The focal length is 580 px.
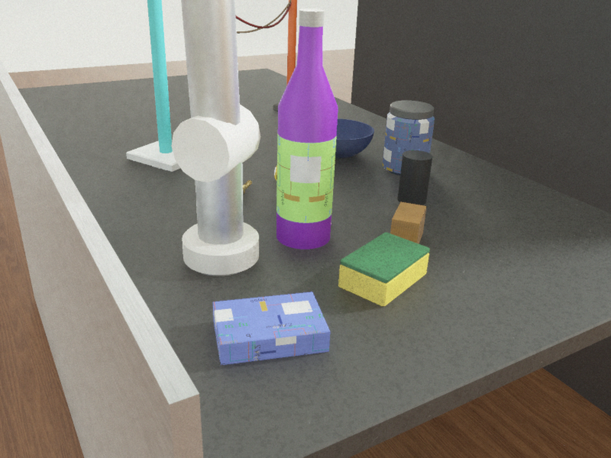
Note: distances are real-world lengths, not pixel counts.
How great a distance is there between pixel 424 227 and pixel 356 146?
276 millimetres

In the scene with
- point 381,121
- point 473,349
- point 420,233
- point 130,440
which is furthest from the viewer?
point 381,121

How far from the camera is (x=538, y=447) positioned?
4.302 ft

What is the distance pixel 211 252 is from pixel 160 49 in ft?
1.48

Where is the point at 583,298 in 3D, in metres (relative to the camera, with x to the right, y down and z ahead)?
(0.336, 0.084, 0.702)

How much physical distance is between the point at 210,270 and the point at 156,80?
1.463 feet

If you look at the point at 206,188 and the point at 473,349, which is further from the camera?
the point at 206,188

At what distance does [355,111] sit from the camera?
55.84 inches

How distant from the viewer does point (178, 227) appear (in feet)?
2.74

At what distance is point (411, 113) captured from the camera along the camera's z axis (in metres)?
0.99

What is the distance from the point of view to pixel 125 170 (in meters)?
1.02

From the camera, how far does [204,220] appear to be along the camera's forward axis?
70.8cm

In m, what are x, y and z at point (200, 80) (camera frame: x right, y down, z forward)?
(-0.114, -0.161, 0.630)

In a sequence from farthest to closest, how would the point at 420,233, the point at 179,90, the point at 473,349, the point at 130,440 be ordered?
1. the point at 179,90
2. the point at 420,233
3. the point at 473,349
4. the point at 130,440

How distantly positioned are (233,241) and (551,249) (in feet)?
1.45

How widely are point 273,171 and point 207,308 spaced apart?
43.5 cm

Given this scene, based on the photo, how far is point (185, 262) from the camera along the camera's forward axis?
733 millimetres

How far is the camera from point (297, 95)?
706mm

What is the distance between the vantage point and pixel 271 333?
0.58 meters

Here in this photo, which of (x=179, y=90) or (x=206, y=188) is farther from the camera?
(x=179, y=90)

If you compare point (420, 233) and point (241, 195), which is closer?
point (241, 195)

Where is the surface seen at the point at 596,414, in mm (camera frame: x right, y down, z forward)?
(704, 449, 1412)

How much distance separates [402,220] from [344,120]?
1.493 ft
